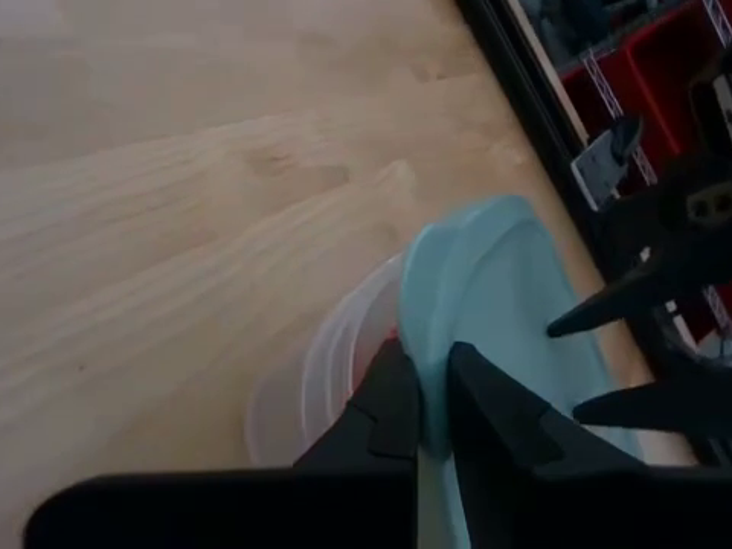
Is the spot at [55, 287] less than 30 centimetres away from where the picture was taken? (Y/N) Y
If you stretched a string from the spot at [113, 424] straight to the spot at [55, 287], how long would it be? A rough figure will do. Somewhere around 0.04 metres.
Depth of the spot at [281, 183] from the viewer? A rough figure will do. That's 0.23 metres.
